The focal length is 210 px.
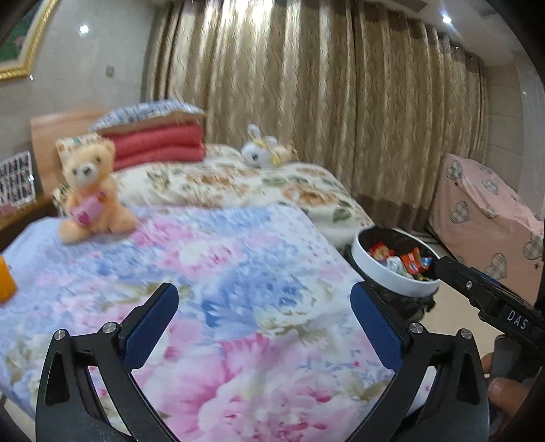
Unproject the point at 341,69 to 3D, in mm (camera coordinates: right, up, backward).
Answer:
(634, 1228, -1259)

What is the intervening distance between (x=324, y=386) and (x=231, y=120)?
68.35 inches

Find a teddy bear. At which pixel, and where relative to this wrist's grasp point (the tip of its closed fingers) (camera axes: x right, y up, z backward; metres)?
(91, 190), offset (-0.352, 0.104, -0.194)

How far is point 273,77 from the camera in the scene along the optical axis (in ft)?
4.481

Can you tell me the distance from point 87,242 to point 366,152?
181.1cm

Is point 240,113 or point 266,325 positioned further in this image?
point 240,113

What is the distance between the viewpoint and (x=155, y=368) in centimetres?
15.2

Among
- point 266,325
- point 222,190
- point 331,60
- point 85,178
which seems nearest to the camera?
point 266,325

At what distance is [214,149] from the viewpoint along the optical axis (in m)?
1.305

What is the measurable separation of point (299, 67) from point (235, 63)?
524mm

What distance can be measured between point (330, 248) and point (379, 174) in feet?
4.987

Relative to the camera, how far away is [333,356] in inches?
7.23

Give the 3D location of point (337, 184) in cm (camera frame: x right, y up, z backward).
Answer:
(32.4, 17.0, -85.6)

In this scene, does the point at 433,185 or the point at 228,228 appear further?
the point at 433,185

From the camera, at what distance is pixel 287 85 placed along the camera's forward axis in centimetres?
137.0

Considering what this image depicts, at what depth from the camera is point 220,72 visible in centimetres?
137.2

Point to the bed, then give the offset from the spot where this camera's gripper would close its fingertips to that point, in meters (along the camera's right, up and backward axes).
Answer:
[238, 272], offset (-0.036, -0.039, -0.182)

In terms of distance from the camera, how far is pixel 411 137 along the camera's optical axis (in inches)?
53.16

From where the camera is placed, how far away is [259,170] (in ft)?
2.853
